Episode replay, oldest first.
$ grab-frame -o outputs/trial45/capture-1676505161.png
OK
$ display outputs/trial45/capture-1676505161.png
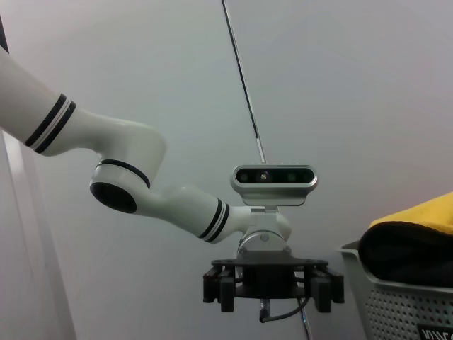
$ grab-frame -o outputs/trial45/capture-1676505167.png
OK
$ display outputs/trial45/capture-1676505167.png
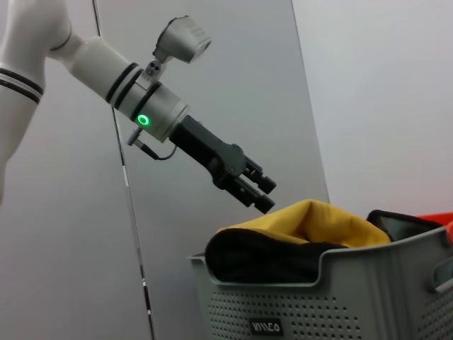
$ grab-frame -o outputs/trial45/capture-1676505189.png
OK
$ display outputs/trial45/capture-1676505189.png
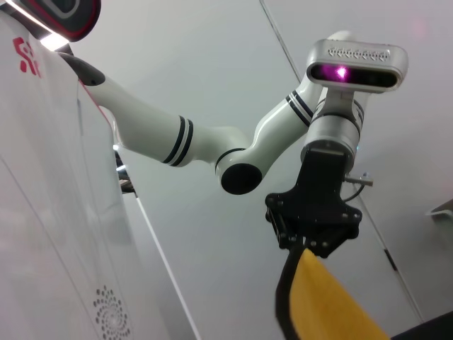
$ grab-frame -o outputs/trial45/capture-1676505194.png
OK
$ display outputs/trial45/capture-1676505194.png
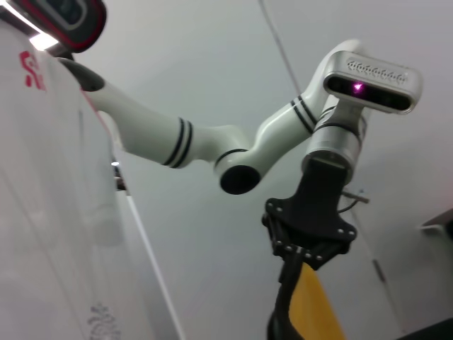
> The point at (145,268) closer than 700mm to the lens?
No
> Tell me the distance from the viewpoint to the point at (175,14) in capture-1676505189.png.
871mm
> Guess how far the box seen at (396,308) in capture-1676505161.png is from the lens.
517mm
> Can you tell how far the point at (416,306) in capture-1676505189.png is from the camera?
798mm
